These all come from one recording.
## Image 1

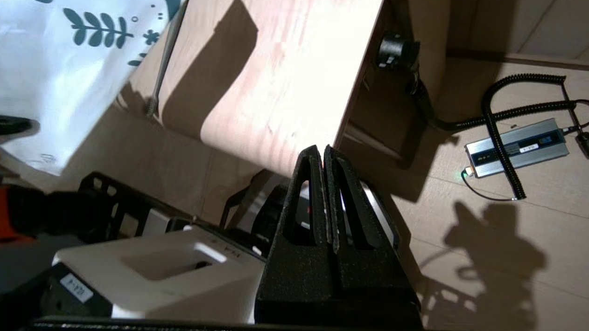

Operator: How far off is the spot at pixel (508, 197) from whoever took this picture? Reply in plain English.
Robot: I'd estimate 83.3 cm.
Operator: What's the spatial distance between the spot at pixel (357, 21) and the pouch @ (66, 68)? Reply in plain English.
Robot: 24.3 cm
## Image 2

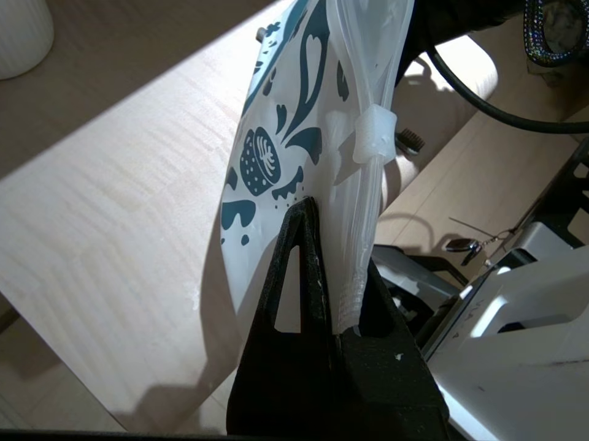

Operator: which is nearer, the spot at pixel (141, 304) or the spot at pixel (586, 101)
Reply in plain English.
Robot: The spot at pixel (141, 304) sits closer.
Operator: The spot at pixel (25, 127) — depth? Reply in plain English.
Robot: 28.4 cm, roughly.
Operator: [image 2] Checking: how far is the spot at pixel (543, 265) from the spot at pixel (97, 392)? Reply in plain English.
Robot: Approximately 42.2 cm.
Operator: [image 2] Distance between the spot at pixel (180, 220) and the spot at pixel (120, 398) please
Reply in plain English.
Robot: I get 12.5 cm.
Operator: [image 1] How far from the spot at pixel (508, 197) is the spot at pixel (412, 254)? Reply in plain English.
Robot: It comes to 31.9 cm.
